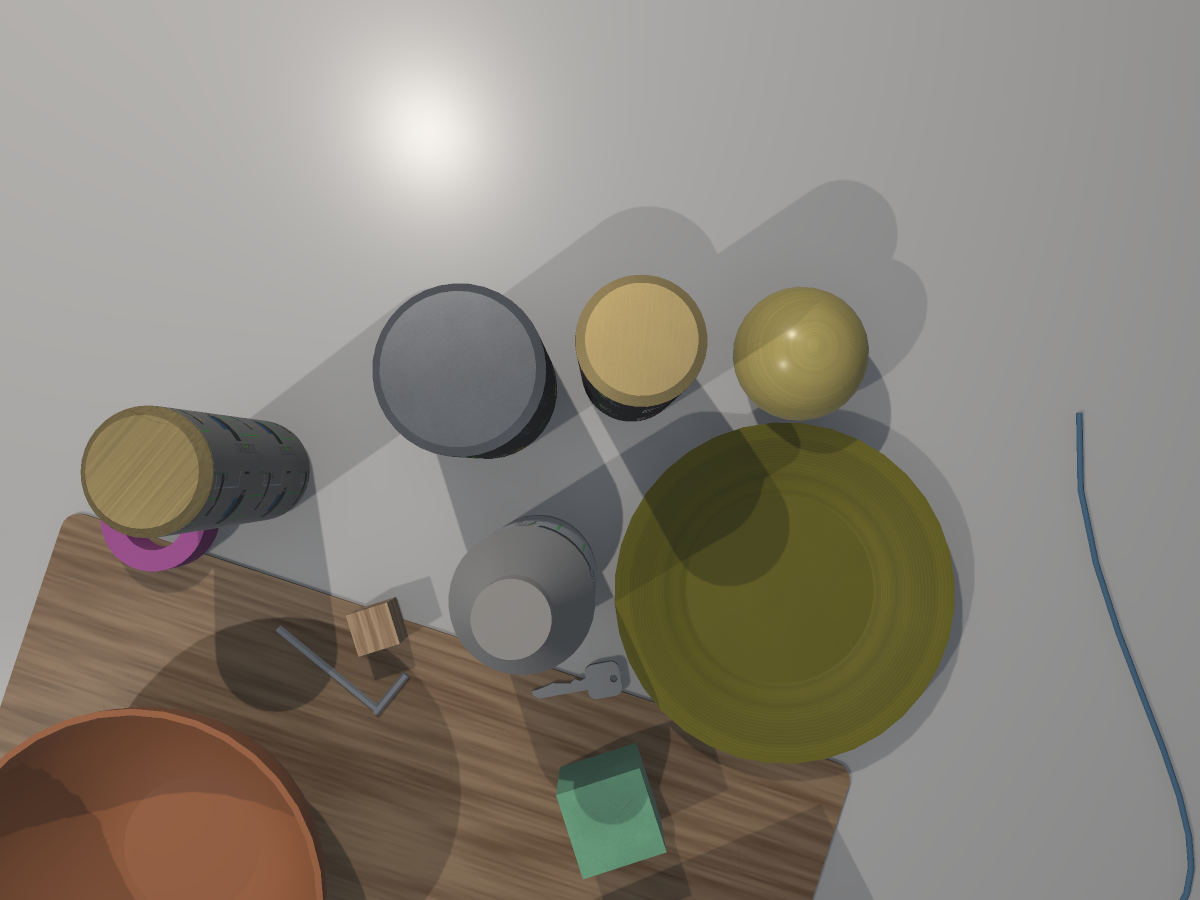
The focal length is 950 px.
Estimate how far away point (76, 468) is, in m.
0.509
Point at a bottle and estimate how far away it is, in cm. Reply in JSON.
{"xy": [525, 595], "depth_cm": 35.1}
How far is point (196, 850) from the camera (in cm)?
49.9
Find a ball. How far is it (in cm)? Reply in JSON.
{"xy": [800, 353], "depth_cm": 44.3}
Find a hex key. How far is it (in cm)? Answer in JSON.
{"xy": [342, 679], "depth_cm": 50.1}
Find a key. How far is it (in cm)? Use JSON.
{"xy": [591, 682], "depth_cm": 50.1}
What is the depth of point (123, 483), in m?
0.374
